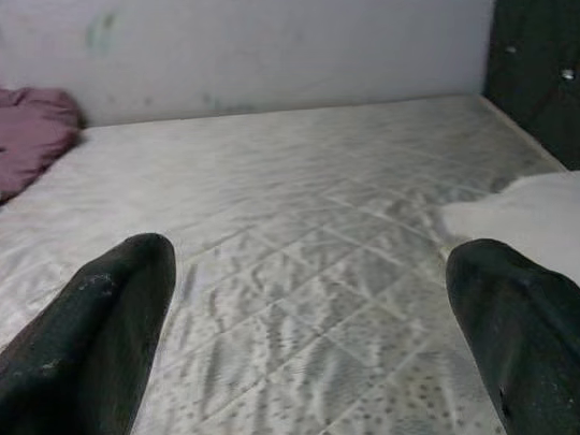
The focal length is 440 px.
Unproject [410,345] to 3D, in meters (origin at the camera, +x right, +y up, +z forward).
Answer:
(0.149, -0.158, 0.536)

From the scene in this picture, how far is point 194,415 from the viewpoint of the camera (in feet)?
1.582

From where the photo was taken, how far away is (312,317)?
59.2 cm

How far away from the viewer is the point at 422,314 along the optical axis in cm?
57.7

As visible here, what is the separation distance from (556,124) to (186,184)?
0.776m

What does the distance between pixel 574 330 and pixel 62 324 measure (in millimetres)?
75

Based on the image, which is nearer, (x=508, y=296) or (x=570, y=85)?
(x=508, y=296)

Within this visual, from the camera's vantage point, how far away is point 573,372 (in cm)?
6.1

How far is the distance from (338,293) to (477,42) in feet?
2.998

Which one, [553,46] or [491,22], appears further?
[491,22]

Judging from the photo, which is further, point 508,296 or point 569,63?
point 569,63

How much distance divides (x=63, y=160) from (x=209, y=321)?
2.640 ft

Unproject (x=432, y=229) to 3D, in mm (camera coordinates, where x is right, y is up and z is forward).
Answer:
(238, -20, 733)

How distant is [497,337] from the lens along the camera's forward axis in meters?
0.080

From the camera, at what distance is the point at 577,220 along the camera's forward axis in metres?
0.470

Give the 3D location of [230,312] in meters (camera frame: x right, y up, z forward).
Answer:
(-0.085, -0.134, 0.615)

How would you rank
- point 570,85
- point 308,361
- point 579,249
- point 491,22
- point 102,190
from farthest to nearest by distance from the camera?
point 491,22, point 102,190, point 570,85, point 308,361, point 579,249

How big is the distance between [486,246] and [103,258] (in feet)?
0.257

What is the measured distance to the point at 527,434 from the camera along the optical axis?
0.071 m

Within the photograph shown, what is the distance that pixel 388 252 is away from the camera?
0.692m

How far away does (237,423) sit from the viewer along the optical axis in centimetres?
46.8

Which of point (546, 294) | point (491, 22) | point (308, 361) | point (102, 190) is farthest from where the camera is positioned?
point (491, 22)

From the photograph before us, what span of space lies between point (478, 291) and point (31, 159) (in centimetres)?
125.1
